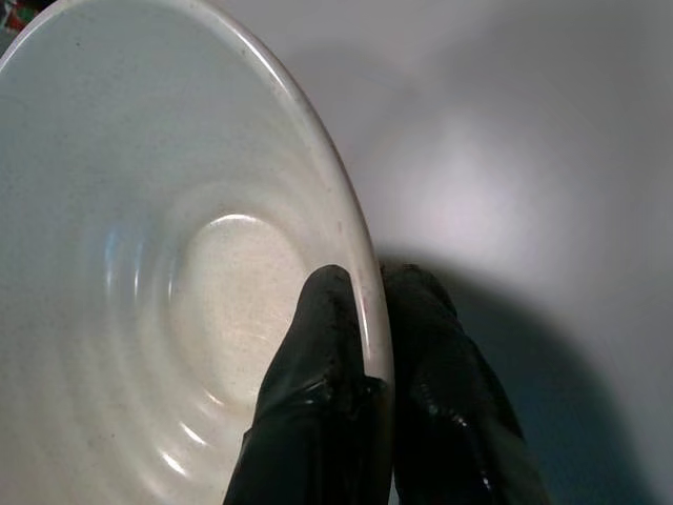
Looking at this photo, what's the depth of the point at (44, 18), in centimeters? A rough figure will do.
From the lens, the point at (44, 18) is about 11 centimeters away.
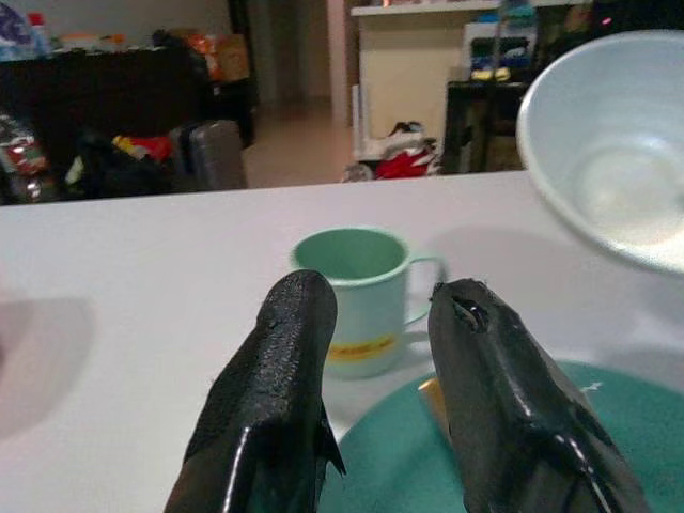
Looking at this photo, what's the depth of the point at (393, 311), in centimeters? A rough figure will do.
From the lens, the point at (393, 311) is about 27 centimeters away.
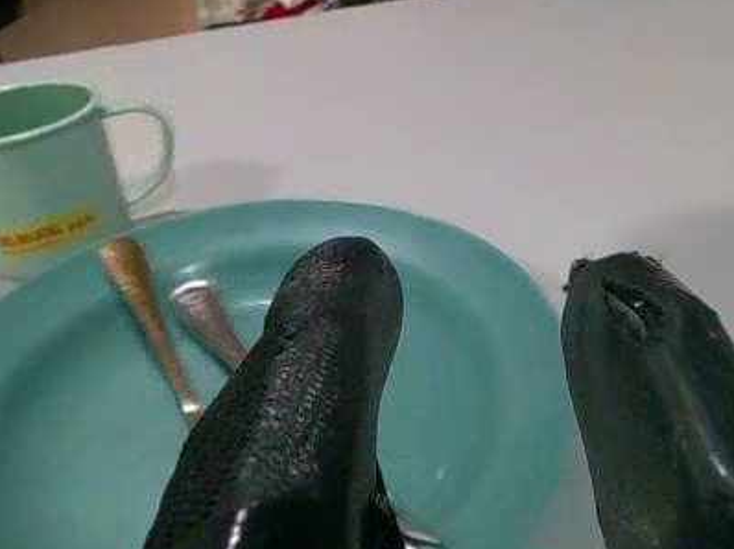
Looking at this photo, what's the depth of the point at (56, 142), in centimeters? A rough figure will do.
From the lens, the point at (56, 142) is about 33 centimeters away.
